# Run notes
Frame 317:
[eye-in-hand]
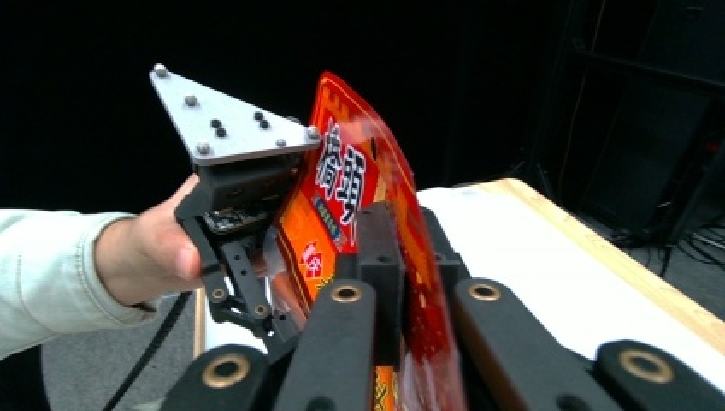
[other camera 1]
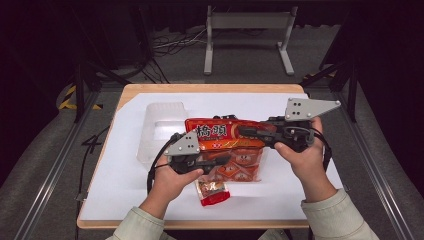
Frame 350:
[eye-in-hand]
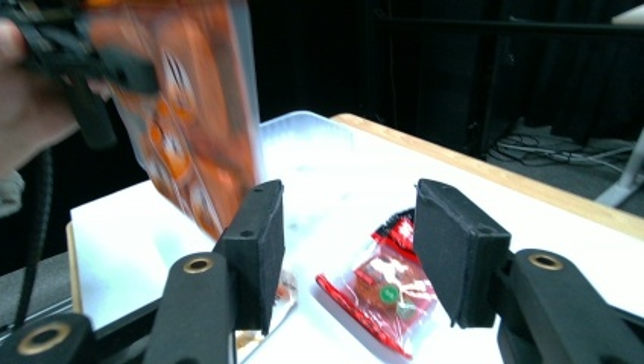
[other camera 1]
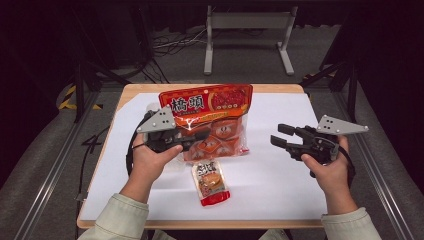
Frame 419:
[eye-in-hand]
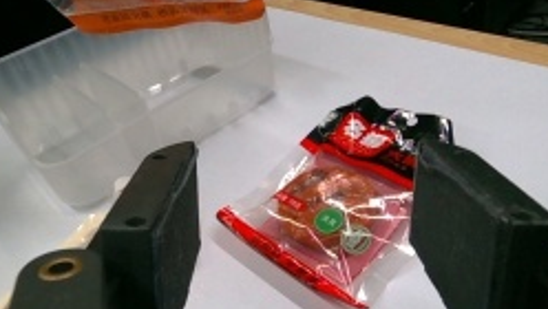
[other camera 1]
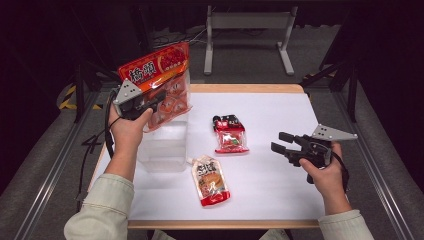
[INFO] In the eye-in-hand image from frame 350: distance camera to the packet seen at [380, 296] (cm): 30.2
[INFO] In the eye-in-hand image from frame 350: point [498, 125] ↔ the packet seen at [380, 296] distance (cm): 172.6
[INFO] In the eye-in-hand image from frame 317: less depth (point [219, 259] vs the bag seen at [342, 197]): bag seen at [342, 197]
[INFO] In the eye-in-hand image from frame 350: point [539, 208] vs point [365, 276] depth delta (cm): 8.8
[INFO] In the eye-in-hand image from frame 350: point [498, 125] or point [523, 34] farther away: point [498, 125]
